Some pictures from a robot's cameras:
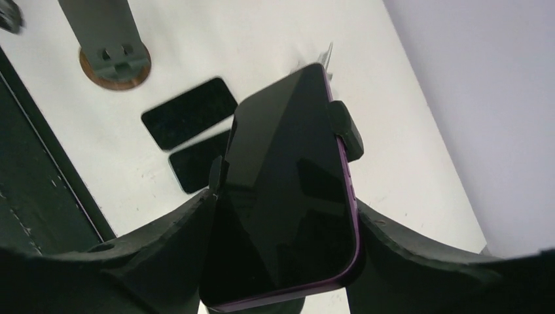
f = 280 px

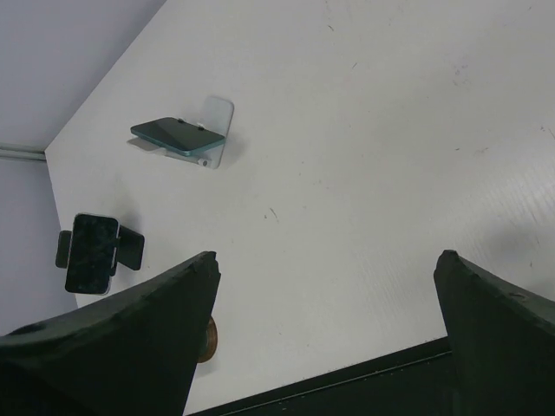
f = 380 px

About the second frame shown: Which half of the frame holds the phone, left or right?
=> Left
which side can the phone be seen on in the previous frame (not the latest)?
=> Left
